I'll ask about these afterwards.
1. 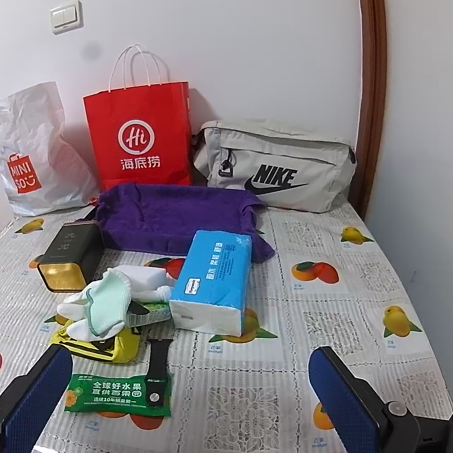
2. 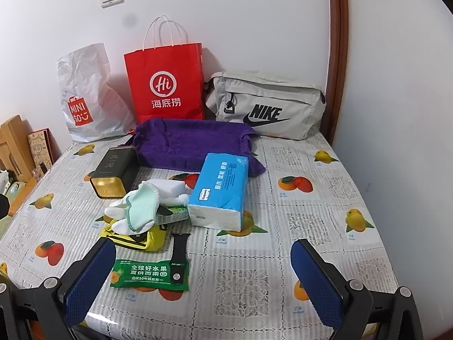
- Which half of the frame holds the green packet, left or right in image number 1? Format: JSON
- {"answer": "left"}
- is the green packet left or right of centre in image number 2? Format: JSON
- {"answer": "left"}
